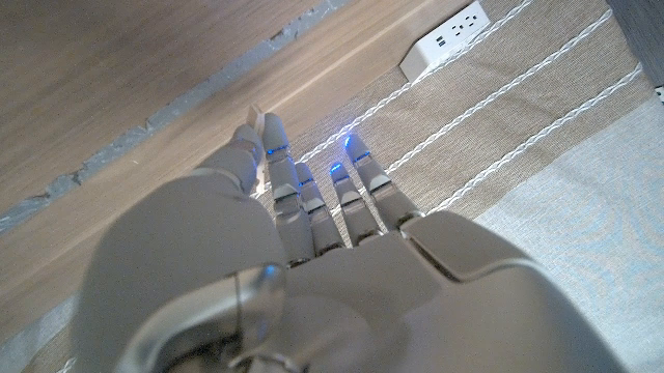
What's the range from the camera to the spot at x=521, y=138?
442 mm.

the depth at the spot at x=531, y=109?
443 mm.

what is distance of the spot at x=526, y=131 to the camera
443 mm.

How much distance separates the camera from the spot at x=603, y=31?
442 mm.

